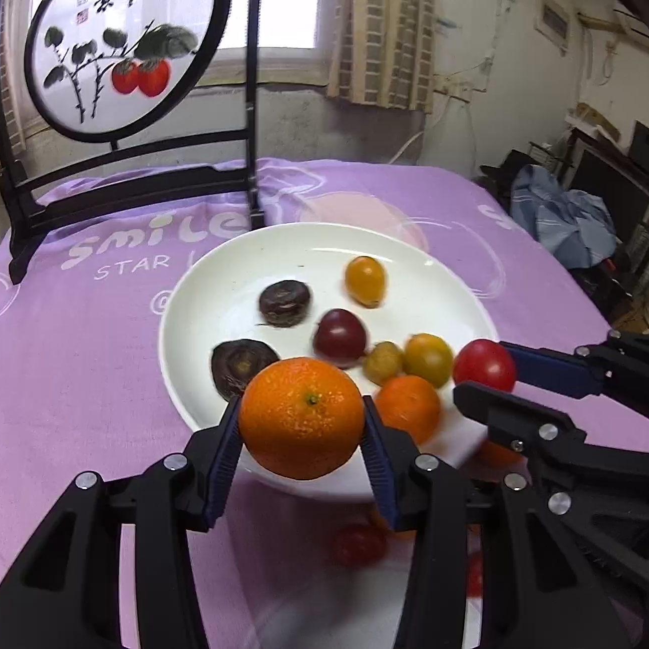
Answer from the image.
To move the mandarin at (x=303, y=413) onto the spot of the red tomato at (x=483, y=361) by the shortest path, which way does it go in the image, left or right?
right
In 'from the camera, the mandarin at (x=303, y=413) is on the ___ of the red tomato at (x=483, y=361)', which option is incorrect, right or left?
right
